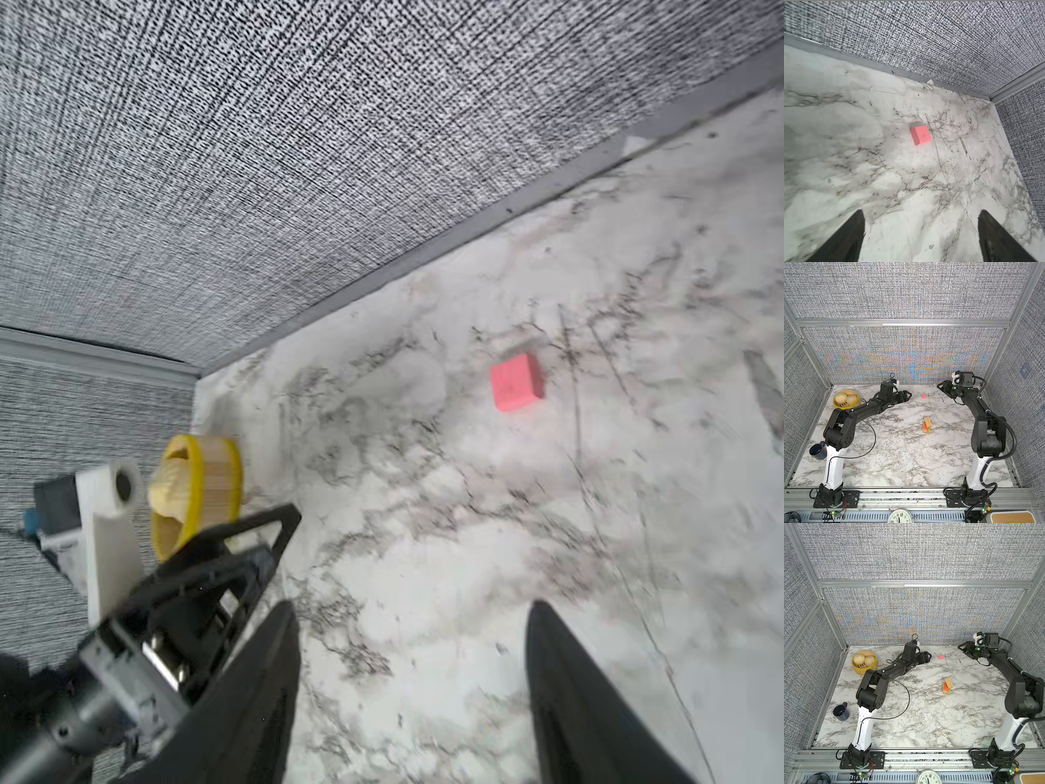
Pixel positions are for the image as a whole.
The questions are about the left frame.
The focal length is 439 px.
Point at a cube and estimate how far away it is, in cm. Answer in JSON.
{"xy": [516, 383], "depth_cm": 29.1}
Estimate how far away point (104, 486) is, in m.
0.260
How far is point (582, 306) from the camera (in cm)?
28.1
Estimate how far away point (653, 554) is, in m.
0.230
